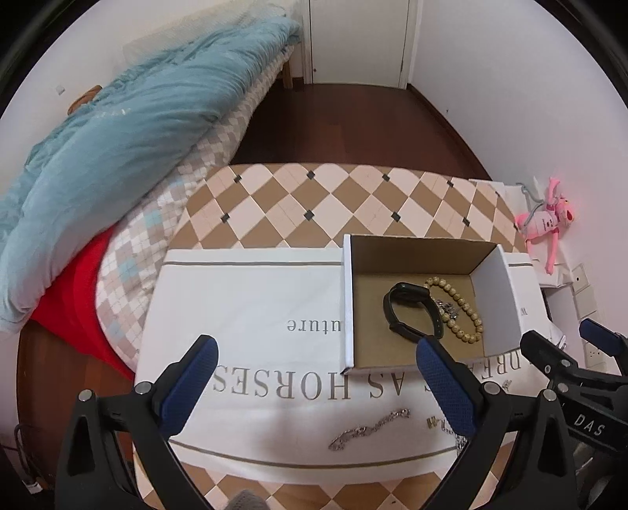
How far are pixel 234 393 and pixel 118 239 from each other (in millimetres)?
273

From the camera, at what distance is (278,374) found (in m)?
0.223

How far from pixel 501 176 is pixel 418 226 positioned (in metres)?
0.982

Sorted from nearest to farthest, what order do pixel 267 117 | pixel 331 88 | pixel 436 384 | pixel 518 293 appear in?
pixel 436 384 < pixel 518 293 < pixel 267 117 < pixel 331 88

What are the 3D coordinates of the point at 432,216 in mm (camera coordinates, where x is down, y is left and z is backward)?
(-74, -172, -320)

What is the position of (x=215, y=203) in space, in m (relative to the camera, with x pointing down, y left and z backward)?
(-0.098, 0.155, -0.341)

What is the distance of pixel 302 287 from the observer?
27.1 cm

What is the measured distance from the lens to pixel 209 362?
0.097 metres

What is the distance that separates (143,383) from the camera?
0.063 m

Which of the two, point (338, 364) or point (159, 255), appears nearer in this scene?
point (338, 364)

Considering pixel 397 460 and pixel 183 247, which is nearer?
pixel 397 460

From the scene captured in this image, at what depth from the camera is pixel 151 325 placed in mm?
246

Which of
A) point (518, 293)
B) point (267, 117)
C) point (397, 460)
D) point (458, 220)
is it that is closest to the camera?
point (397, 460)

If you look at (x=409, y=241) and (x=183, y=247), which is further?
(x=183, y=247)

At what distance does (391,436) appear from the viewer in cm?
18.7

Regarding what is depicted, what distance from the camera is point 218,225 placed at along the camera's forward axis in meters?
0.318

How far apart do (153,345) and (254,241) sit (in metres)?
0.187

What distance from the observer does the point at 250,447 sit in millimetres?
184

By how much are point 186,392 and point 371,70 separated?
92.68 inches

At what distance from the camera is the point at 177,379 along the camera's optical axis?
70mm

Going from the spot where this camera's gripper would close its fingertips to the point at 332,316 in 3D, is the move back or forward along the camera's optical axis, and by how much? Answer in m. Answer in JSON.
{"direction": "forward", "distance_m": 0.123}

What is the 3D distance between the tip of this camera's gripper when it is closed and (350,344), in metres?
0.051

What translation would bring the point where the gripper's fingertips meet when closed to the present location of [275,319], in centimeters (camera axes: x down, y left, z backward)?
(2.2, 4.3, -12.2)

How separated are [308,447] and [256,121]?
1.631 metres

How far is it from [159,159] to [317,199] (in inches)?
10.65

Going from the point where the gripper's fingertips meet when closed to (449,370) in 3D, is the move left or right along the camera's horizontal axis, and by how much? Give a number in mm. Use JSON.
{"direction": "right", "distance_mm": 51}

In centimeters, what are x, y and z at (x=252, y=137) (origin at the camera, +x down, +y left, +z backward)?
(-73.9, 36.0, -120.6)
